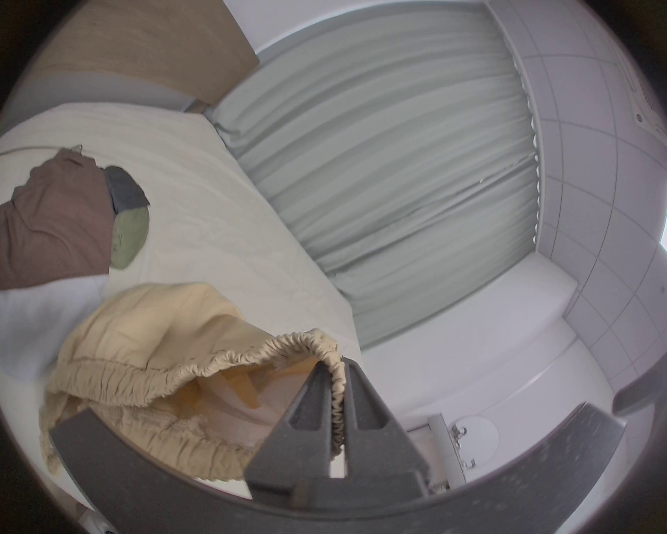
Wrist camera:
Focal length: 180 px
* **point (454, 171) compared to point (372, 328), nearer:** point (454, 171)
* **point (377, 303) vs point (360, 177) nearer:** point (360, 177)
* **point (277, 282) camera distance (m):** 0.787
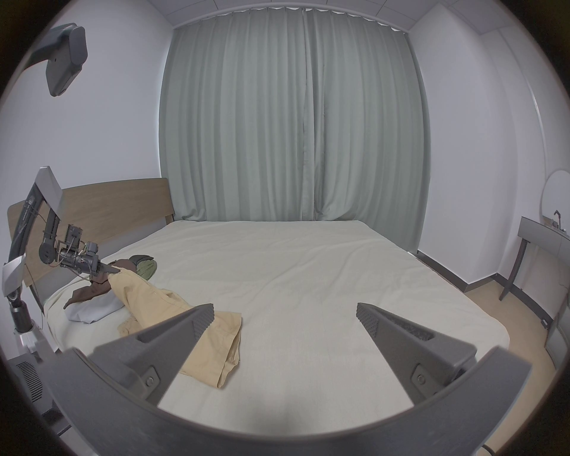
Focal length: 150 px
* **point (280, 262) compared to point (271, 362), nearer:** point (271, 362)
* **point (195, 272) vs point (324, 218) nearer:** point (195, 272)
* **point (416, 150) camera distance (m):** 1.154
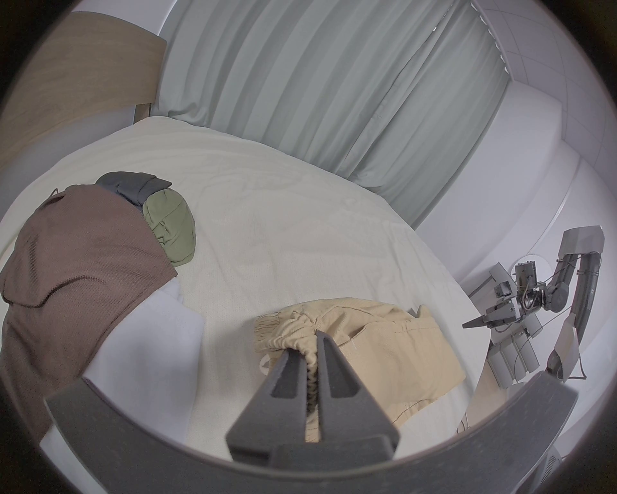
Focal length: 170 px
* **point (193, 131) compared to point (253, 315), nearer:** point (253, 315)
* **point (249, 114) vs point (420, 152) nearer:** point (249, 114)
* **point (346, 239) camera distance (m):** 0.486
